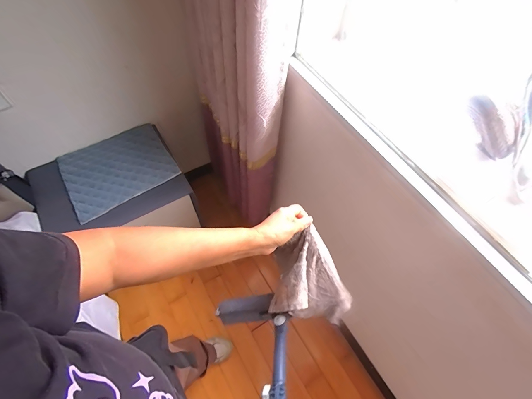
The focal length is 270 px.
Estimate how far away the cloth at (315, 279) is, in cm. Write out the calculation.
Edge pixels: (311, 224), (311, 317)
Physical size ≈ 17.6 cm
Size in pixels = 317 − 224 = 93 px
Depth = focal length × physical size ÷ size in pixels = 270 × 17.6 ÷ 93 = 51.1 cm
